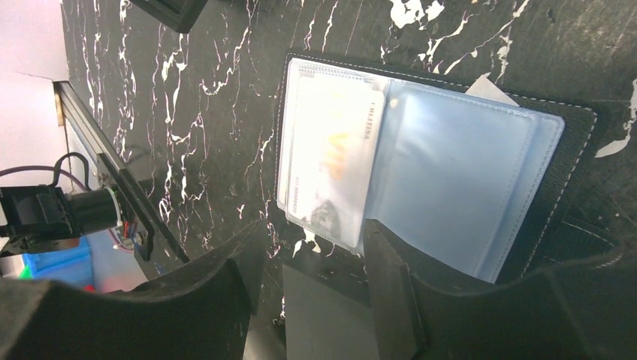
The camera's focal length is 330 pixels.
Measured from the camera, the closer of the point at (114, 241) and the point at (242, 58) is the point at (242, 58).
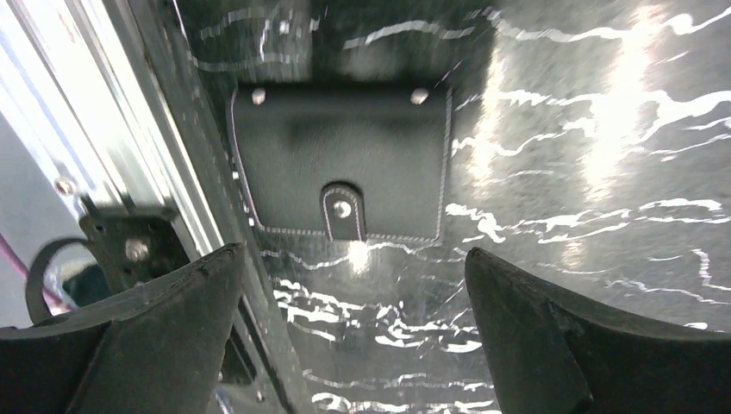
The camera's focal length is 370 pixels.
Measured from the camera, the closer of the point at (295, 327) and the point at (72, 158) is the point at (72, 158).
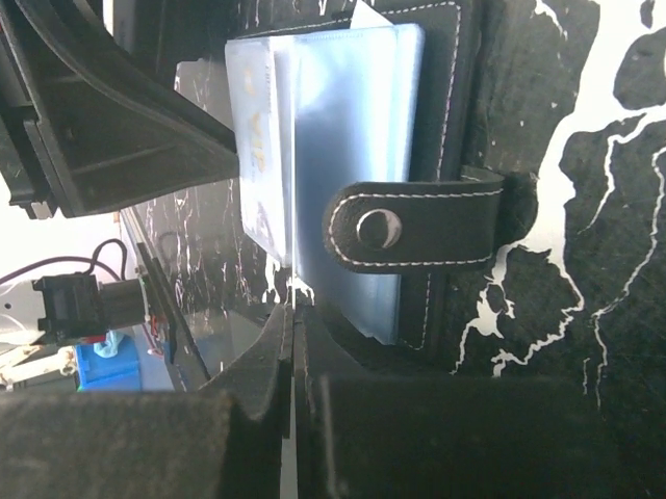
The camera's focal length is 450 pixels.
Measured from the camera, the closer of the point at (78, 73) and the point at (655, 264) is the point at (655, 264).
